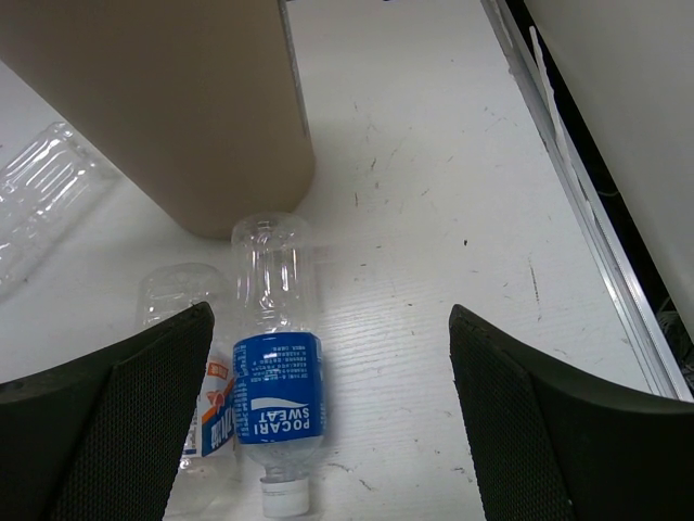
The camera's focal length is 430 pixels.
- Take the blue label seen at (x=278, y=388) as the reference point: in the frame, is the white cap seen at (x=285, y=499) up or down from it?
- down
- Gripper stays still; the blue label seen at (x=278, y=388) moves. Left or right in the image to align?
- right
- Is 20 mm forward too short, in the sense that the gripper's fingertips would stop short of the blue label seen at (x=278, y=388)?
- yes
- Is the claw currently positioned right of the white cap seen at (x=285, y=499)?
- yes
